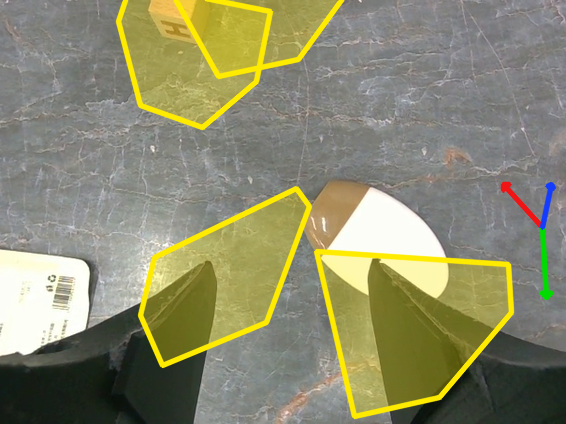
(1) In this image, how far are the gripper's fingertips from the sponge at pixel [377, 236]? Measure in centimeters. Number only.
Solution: 11.5
